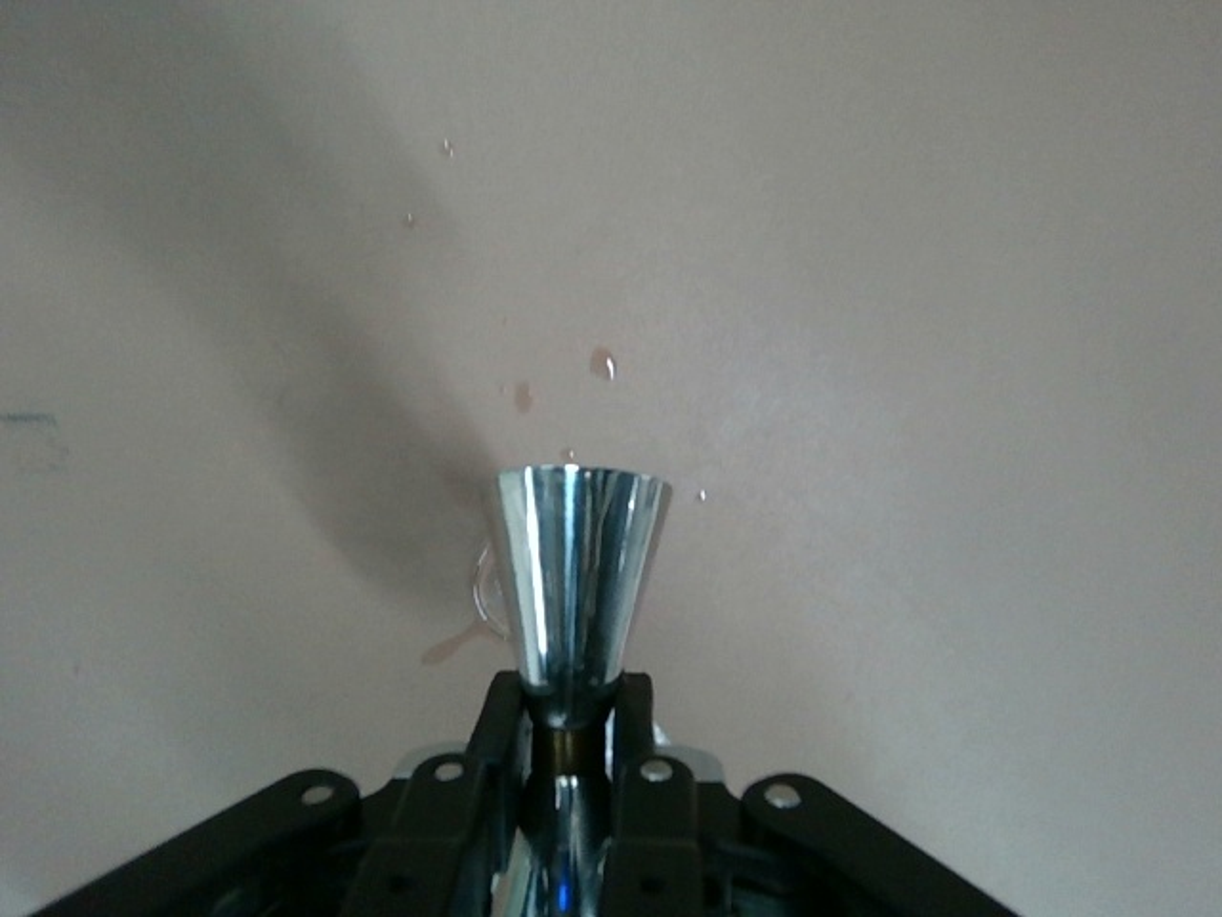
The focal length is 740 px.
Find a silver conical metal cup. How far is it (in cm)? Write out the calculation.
Location: (575, 530)
Edges: (526, 689), (587, 468)
Apparent size = sqrt((587 - 526)^2 + (689 - 468)^2) = 229 px
Actual size: about 4.5 cm
Depth = focal length * actual size / apparent size = 740 * 4.5 / 229 = 14.5 cm
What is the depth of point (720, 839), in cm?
10.9
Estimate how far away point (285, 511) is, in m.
0.321
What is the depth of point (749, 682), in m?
0.388
